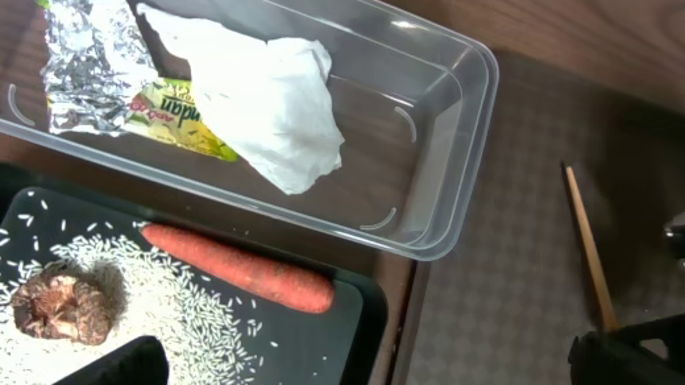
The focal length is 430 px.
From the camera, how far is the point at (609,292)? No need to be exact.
34 cm
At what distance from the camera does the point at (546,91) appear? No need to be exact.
35 cm
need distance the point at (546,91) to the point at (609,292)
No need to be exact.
18 cm
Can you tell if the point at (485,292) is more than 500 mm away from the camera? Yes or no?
No
